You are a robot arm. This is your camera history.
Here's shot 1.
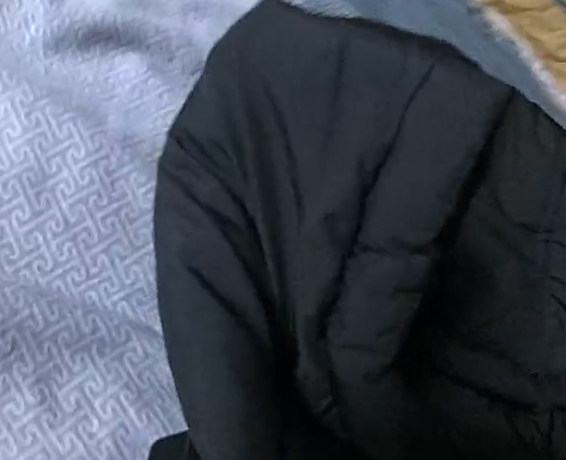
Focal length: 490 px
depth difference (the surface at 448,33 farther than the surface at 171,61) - 0.228 m
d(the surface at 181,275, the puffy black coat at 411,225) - 0.068 m
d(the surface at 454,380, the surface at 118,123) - 0.154 m
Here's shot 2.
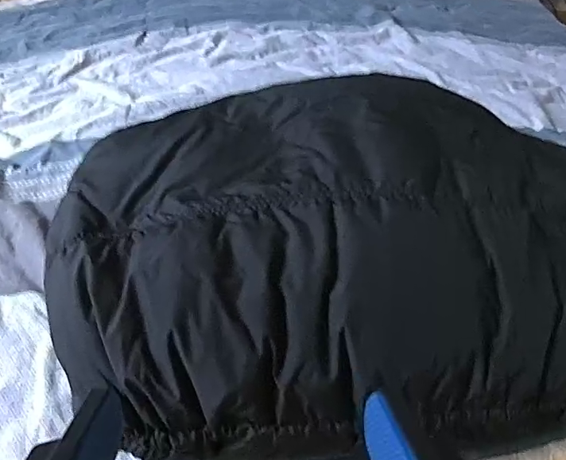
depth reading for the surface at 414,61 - 0.790 m
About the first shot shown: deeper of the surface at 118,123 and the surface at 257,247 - the surface at 118,123
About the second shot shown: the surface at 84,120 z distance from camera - 0.651 m
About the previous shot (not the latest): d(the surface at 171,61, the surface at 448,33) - 0.329 m
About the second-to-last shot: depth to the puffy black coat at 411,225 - 0.142 m
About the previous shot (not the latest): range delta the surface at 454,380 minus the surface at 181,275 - 0.038 m
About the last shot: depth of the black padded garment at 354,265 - 0.320 m
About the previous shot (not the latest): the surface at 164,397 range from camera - 0.144 m
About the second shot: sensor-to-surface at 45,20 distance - 0.910 m
